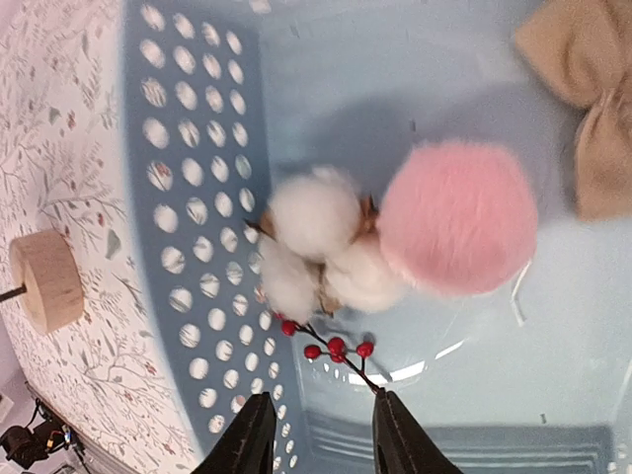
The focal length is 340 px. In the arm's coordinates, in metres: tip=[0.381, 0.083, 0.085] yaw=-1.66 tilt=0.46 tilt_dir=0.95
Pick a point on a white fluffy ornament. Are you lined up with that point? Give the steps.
White fluffy ornament: at (360, 280)
Where the gripper would land: (378, 312)
Error right in the image ≈ -0.001 m
Error up in the image ≈ 0.027 m
Image right, in the arm's axes = (cos(yaw), sin(yaw)) = (cos(-1.66), sin(-1.66)) = (-0.089, -0.996)
Image up, in the arm's axes = (-sin(yaw), cos(yaw)) = (0.996, -0.089)
Move = error right · image right + error up · image up = -0.001 · (-0.089, -0.996) + 0.027 · (0.996, -0.089) = (0.027, -0.001) m
Target = tip + move = (0.381, 0.083) + (0.027, -0.001) = (0.408, 0.082) m
Length of the move = √(0.027² + (-0.001)²) = 0.027 m
Lined up (within 0.02 m)? 0.027 ≥ 0.02, so no
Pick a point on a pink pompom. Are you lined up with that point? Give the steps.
Pink pompom: at (457, 224)
Where the gripper would land: (378, 312)
Error right in the image ≈ 0.032 m
Error up in the image ≈ 0.052 m
Image right, in the arm's axes = (cos(yaw), sin(yaw)) = (cos(-1.66), sin(-1.66)) = (-0.089, -0.996)
Image up, in the arm's axes = (-sin(yaw), cos(yaw)) = (0.996, -0.089)
Move = error right · image right + error up · image up = 0.032 · (-0.089, -0.996) + 0.052 · (0.996, -0.089) = (0.049, -0.036) m
Target = tip + move = (0.381, 0.083) + (0.049, -0.036) = (0.430, 0.047) m
Length of the move = √(0.049² + (-0.036)²) = 0.061 m
Lined up (within 0.02 m)? 0.061 ≥ 0.02, so no
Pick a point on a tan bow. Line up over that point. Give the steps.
Tan bow: at (576, 41)
Where the gripper would land: (378, 312)
Error right in the image ≈ 0.083 m
Error up in the image ≈ 0.121 m
Image right, in the arm's axes = (cos(yaw), sin(yaw)) = (cos(-1.66), sin(-1.66)) = (-0.089, -0.996)
Image up, in the arm's axes = (-sin(yaw), cos(yaw)) = (0.996, -0.089)
Move = error right · image right + error up · image up = 0.083 · (-0.089, -0.996) + 0.121 · (0.996, -0.089) = (0.113, -0.093) m
Target = tip + move = (0.381, 0.083) + (0.113, -0.093) = (0.494, -0.010) m
Length of the move = √(0.113² + (-0.093)²) = 0.146 m
Lined up to begin with (within 0.02 m)? 0.146 ≥ 0.02, so no
